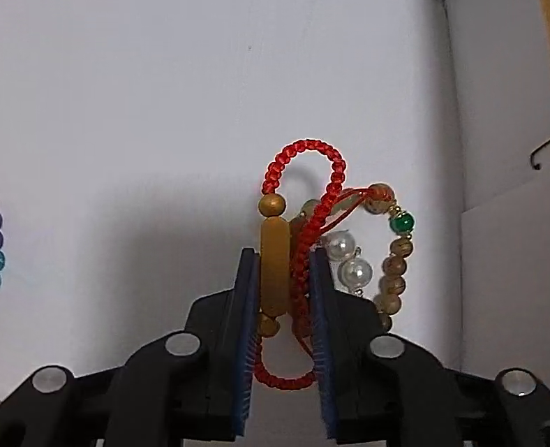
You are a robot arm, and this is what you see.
- Give me the depth of the point at (47, 36).
- about 19.0 cm
- Estimate depth: the point at (431, 112).
- about 17.9 cm
- Say the depth of the point at (125, 45).
- about 18.8 cm
- How far does the camera sit from the point at (233, 2)?
- about 19.0 cm
- Estimate the camera's range to the point at (545, 219).
- about 10.7 cm
- I need to know if the point at (430, 209) is closer than 40 cm to the camera. True or false?
- true
- From the camera, how far is the point at (136, 19)?
- about 19.0 cm
